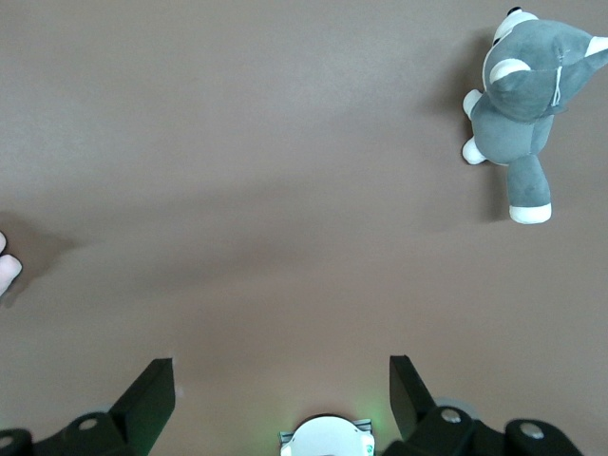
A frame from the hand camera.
<question>How far does the camera sit from the point at (205,251)? No need to be exact. Answer in a sentence.</question>
<answer>The point at (205,251) sits about 63cm away.</answer>
<question>depth of the point at (319,215)
No need to be exact. Tell me briefly.</question>
<answer>Close to 61cm.</answer>
<question>Is the point at (329,184) nearer the camera than the point at (374,369), or is it the reverse? Answer in a sentence.</question>
<answer>The point at (329,184) is in front.</answer>
<question>Tell me which of the point at (172,256) and the point at (458,48) sits nearer to the lens. Answer in a sentence.</question>
<answer>The point at (458,48) sits closer.</answer>
<question>i need the depth for the point at (337,115)
No need to be exact. Answer in a sentence.</question>
<answer>That's 57cm.</answer>
